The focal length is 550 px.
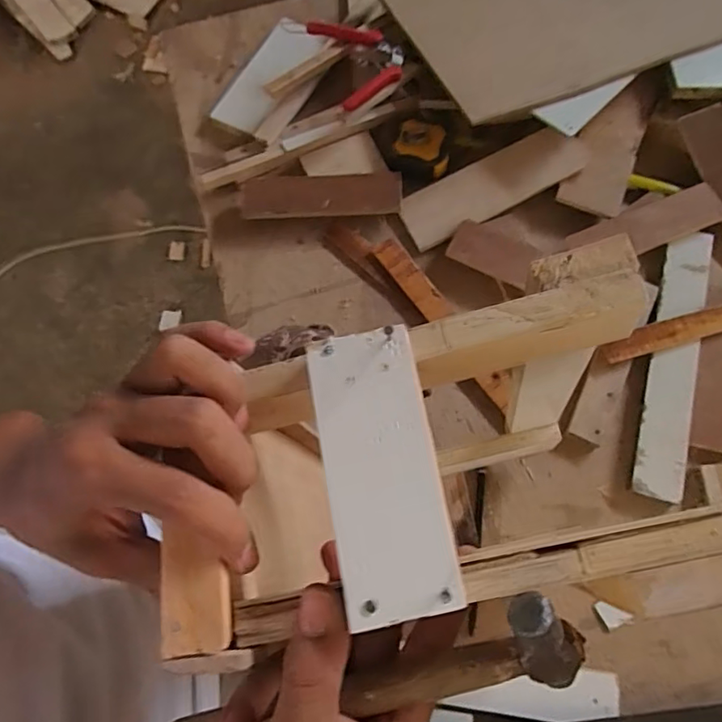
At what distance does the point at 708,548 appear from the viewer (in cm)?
21.0

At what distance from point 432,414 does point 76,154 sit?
158.8 cm

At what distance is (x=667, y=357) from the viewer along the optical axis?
60.1 cm

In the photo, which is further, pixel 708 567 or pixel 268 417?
pixel 268 417

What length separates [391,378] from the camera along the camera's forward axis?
0.765 feet

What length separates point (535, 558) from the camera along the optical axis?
22.1 centimetres

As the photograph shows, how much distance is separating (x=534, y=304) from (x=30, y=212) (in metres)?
1.758

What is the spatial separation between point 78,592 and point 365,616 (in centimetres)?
23.7

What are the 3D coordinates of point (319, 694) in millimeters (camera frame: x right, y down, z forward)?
(-15, 127, 213)

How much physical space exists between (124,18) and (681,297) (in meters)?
1.894

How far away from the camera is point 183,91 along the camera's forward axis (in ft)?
2.614

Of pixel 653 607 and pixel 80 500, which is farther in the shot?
pixel 80 500

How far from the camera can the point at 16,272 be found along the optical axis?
5.184 ft

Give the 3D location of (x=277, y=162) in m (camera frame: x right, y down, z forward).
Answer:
(-0.107, -0.259, 0.710)

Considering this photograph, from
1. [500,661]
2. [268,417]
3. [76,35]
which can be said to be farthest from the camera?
[76,35]

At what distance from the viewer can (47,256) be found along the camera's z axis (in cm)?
157.6

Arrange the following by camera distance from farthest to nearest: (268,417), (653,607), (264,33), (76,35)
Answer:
(76,35) > (264,33) > (268,417) > (653,607)

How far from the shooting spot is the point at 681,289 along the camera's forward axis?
63.1cm

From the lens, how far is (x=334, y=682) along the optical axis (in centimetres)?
21.7

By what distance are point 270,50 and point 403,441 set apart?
2.365ft

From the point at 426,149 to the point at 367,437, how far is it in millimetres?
553

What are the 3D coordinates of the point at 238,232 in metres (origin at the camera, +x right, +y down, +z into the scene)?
(-0.157, -0.165, 0.705)

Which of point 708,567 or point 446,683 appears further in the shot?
point 446,683
